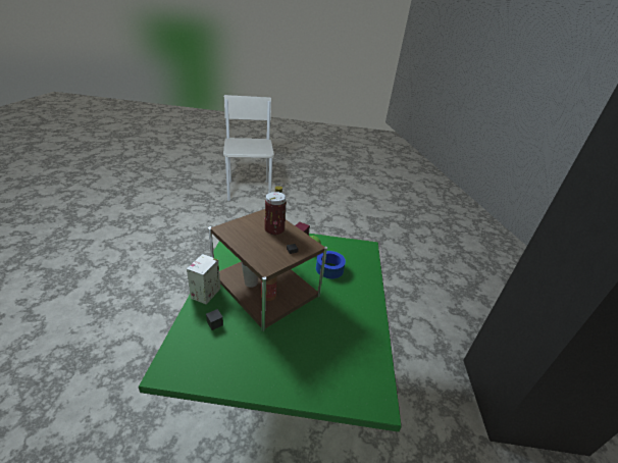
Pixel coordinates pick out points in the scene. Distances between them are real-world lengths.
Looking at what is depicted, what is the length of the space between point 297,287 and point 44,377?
138.4 cm

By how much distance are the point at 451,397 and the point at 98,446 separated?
162.0cm

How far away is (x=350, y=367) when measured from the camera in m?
0.96

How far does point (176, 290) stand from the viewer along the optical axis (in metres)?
2.15

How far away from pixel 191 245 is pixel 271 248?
1691 mm

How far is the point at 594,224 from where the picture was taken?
3.646ft

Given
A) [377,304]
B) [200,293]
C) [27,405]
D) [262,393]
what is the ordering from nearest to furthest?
[262,393] → [200,293] → [377,304] → [27,405]

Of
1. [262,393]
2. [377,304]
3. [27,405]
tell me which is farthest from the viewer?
[27,405]

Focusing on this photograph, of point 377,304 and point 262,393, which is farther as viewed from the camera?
point 377,304

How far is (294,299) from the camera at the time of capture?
3.722 feet

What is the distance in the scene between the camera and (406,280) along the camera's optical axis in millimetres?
2421

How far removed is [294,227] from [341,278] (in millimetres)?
287

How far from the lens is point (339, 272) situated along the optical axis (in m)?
1.26

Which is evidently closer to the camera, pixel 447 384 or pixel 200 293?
pixel 200 293

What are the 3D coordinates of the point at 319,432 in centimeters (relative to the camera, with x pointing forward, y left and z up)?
(151.5, -4.7, -90.1)

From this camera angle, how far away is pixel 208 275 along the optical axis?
1064 mm

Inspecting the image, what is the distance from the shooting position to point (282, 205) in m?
1.04

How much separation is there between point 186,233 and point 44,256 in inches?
36.47

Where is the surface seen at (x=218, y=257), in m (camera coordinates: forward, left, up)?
(1.305, 0.351, -0.101)

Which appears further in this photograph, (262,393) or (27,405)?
(27,405)

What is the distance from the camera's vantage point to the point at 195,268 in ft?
3.44

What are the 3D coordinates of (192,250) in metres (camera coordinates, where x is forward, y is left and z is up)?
(2.486, 0.866, -0.140)

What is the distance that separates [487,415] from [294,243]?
4.319ft
